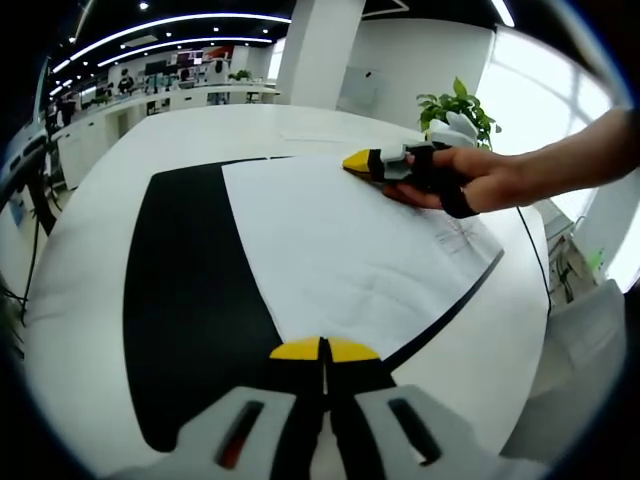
Measure the straight-line distance from the blank page at (340,241) to the spot at (355,172). Measure in centimetres.
15

What's the distance from my viewpoint to the blank page at (340,241)? Measure in centimetres.
19

What's the camera's distance to the spot at (317,240)? Measure in centimetres.
19

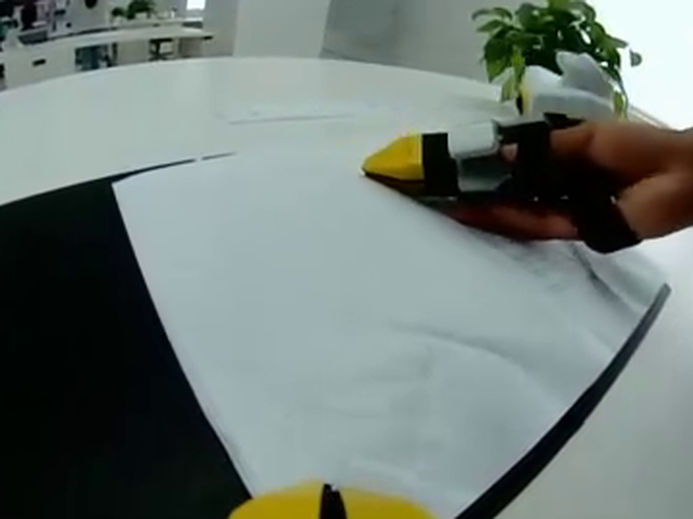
Measure the straight-line distance from the folder at (74,413) to the potted plant at (551,39). Measure in centimetres.
99

What's the distance from my viewpoint to the potted plant at (551,39)? Measure in centimetres.
72

What's the camera's distance to the folder at (74,413)? Measure in centimetres.
12

